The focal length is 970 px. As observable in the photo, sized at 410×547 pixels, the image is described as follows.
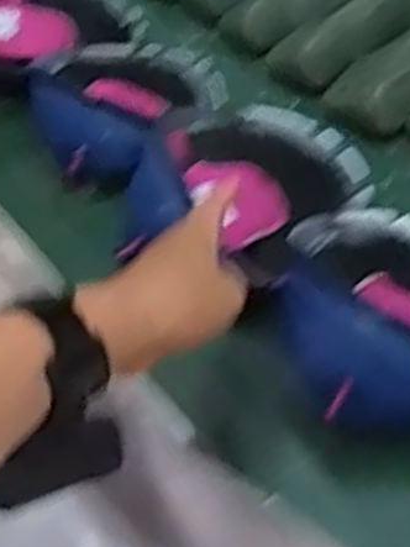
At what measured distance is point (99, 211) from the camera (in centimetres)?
82.5

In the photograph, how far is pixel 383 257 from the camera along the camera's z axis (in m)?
0.69

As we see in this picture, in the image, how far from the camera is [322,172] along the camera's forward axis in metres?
0.79

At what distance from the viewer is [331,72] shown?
2.908ft

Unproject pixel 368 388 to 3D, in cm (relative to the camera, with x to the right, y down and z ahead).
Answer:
(9.9, 6.9, 58.2)

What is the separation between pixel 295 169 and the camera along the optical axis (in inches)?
31.04

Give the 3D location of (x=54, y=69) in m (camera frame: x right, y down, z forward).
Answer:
(-0.133, -0.182, 0.870)

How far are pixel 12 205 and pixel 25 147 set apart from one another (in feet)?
0.22

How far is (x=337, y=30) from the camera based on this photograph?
0.88 metres

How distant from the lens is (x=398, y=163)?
0.81 m

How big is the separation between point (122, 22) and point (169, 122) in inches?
10.50

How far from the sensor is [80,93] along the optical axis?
2.761ft

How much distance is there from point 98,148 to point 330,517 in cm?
36.5

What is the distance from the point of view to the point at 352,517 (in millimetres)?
614

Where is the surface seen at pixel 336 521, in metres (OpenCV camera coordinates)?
(0.083, 0.156, 0.615)
